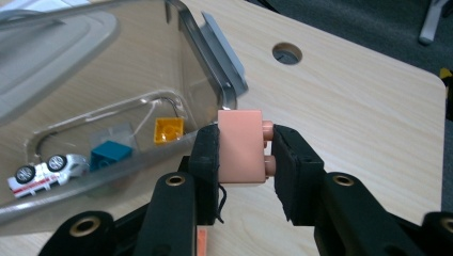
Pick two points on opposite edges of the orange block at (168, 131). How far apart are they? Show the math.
Real size ~ 3.4 cm
Edges: (154, 131), (183, 131)
Size in pixels = 183 - 154 = 29 px
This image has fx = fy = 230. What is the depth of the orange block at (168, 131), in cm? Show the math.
Distance from the camera = focal length * real size / size in pixels = 230 * 3.4 / 29 = 27.0 cm
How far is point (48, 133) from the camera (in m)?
0.28
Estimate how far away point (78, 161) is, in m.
0.23
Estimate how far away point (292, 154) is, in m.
0.08
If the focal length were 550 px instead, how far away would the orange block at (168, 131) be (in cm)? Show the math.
Distance from the camera = focal length * real size / size in pixels = 550 * 3.4 / 29 = 64.5 cm
